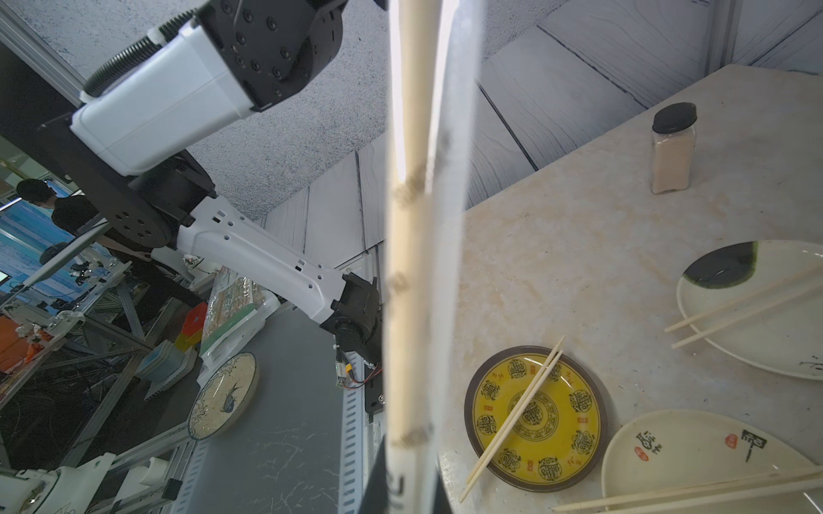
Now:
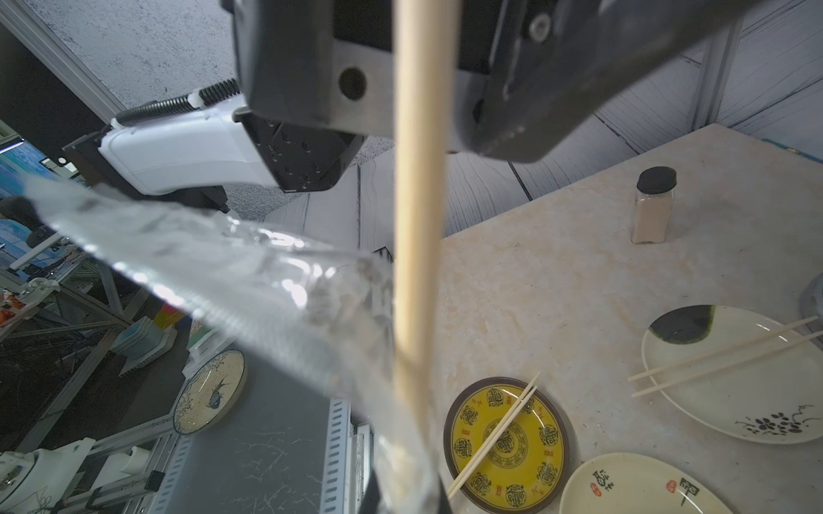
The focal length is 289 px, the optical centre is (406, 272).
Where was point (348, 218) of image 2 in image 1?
[350, 209]
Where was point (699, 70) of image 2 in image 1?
[708, 8]
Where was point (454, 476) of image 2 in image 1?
[479, 454]
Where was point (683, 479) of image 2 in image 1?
[745, 432]
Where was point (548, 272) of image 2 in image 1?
[564, 236]
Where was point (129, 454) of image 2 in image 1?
[147, 465]
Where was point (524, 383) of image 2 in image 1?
[548, 349]
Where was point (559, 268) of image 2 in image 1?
[574, 230]
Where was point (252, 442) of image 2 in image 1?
[266, 442]
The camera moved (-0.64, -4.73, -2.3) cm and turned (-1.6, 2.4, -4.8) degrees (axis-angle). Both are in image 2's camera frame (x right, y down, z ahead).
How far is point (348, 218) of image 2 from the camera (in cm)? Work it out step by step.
In image 1: (350, 209)
Lens distortion: small
Corrected for the turn = (350, 209) rotated by (1.6, -2.4, 4.8) degrees = (343, 195)
Parallax in y = 195 − 218 = -23 px
Pixels from centre = 195 − 272 = -77 px
Depth = (focal length × move down − pixels from centre × move ahead) ÷ parallax = (289 × (-4.73) − (-77) × (-2.3)) ÷ (-23) = (-1366.97 − 177.1) ÷ (-23) = -1544.07 ÷ (-23) = 67.1 cm
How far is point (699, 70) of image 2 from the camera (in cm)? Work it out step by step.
In image 1: (708, 8)
Lens distortion: small, but non-square pixels can throw off triangulation
Estimated depth ≈ 53.0 cm
